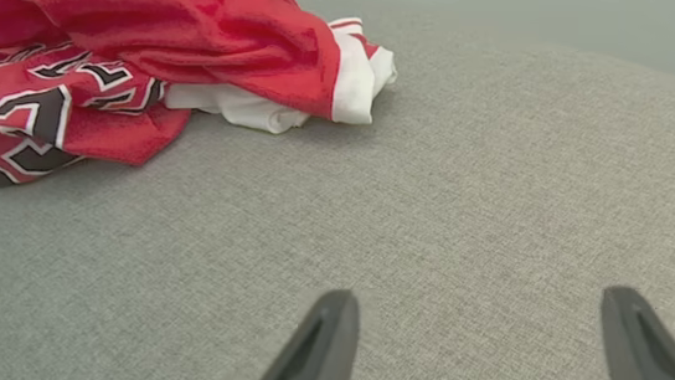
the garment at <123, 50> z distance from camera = 15 in.
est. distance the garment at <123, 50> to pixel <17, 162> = 3 in.
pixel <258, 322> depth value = 10 in.
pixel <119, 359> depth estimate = 10 in.
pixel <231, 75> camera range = 14 in.
